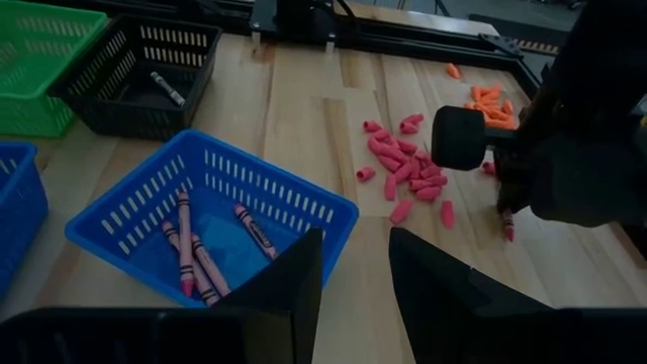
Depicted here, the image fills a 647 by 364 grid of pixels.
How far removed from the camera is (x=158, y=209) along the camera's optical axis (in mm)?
252

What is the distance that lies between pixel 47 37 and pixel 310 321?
45.4 centimetres

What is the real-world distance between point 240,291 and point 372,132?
33.7 centimetres

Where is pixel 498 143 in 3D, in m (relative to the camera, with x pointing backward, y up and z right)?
(-0.277, 0.035, 0.145)

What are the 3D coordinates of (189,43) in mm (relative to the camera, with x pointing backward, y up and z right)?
(-384, 165, -162)

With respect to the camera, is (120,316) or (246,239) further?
(246,239)

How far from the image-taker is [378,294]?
0.848ft

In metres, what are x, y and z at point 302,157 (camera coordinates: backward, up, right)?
(-0.340, 0.028, -0.025)

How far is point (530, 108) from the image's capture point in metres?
0.253

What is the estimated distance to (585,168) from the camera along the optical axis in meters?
0.212

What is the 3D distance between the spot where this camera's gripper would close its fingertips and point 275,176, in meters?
0.151

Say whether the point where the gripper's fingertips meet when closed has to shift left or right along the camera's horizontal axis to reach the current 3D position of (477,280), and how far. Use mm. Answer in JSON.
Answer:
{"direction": "right", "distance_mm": 21}

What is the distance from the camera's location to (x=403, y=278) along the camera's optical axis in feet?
0.296

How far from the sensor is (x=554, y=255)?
1.027 feet

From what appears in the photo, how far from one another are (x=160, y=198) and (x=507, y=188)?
0.304 metres

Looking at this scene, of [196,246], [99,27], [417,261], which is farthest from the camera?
[99,27]

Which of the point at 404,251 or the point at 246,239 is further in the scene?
the point at 246,239

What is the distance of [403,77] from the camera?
476 millimetres

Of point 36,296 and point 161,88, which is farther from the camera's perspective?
point 161,88

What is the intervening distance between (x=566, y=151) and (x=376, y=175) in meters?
0.165

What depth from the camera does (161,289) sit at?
17.8cm

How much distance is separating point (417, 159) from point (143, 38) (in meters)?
0.342

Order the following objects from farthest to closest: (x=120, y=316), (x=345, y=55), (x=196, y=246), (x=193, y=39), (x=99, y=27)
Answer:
(x=345, y=55) → (x=193, y=39) → (x=99, y=27) → (x=196, y=246) → (x=120, y=316)

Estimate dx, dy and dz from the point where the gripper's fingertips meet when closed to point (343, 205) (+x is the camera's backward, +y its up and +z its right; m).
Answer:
(-0.129, 0.003, 0.001)

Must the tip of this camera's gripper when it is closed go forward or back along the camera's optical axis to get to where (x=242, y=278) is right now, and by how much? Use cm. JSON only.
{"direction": "forward", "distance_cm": 13.6}

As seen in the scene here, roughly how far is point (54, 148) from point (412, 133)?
366 millimetres

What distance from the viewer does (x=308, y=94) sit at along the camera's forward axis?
41.1 centimetres
